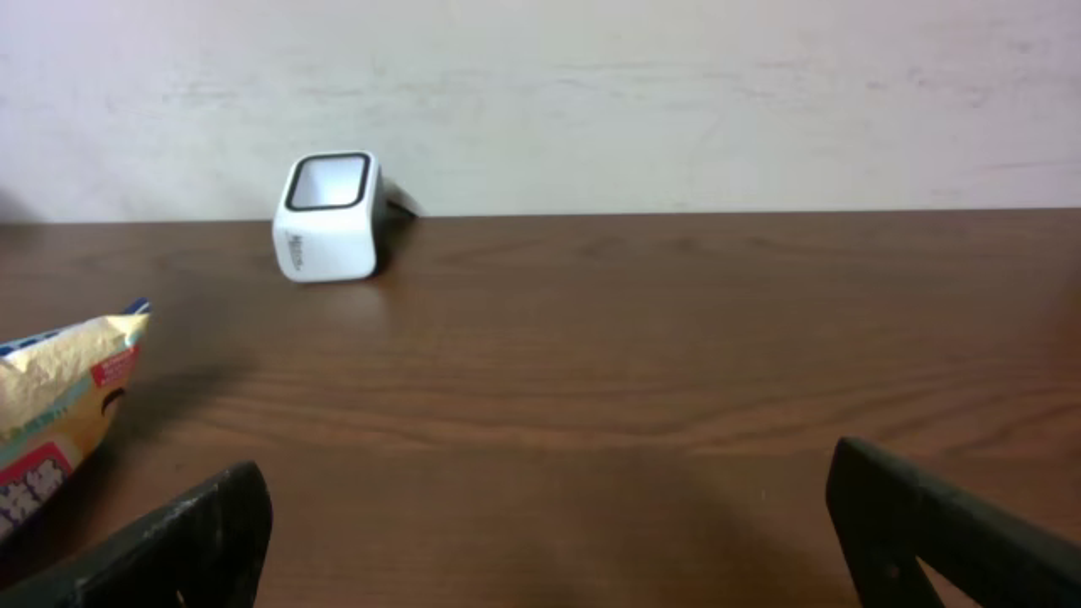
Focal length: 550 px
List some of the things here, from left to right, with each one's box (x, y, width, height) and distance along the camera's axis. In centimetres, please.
snack bag: [0, 299, 149, 243]; 27.3 cm
white cube device: [272, 152, 113, 130]; 47.2 cm

